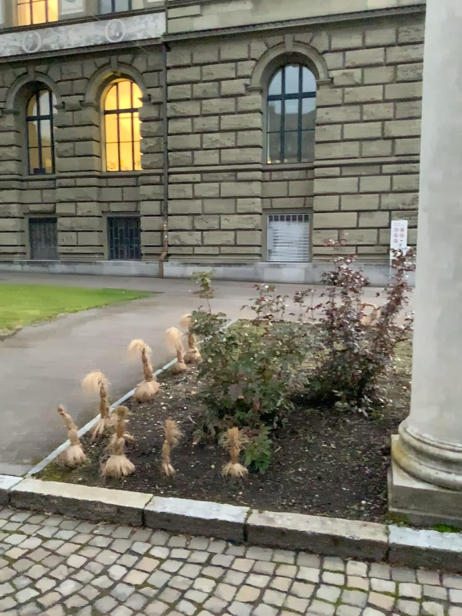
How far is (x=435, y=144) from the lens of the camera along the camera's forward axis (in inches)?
98.1

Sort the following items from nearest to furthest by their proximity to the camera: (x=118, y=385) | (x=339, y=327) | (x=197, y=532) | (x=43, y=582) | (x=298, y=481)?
1. (x=43, y=582)
2. (x=197, y=532)
3. (x=298, y=481)
4. (x=339, y=327)
5. (x=118, y=385)

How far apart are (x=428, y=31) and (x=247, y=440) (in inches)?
99.0

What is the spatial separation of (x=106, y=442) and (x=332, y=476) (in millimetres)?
1507

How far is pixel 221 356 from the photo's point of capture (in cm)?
348

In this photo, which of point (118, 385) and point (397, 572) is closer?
point (397, 572)

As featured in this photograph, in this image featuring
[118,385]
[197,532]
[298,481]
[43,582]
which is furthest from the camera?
[118,385]

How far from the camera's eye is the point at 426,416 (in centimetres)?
267

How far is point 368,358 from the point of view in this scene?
3.82 meters

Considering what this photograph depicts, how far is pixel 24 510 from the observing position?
9.46 feet

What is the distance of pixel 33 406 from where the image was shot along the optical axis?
4367 millimetres

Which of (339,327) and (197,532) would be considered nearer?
(197,532)

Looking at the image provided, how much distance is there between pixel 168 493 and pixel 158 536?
0.29 metres

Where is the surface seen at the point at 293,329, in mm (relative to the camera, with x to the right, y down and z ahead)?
(429, 192, 3434)

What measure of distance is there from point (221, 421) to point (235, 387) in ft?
1.06

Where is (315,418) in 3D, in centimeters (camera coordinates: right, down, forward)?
(62, 86, 372)

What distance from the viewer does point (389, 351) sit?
393cm

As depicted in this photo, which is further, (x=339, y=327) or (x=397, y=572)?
(x=339, y=327)

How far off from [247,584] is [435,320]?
5.03 feet

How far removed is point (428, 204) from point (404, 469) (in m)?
1.36

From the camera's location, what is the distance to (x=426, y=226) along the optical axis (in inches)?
102

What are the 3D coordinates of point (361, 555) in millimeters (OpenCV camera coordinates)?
(621, 1207, 2414)

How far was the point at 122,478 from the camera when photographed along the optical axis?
3059mm
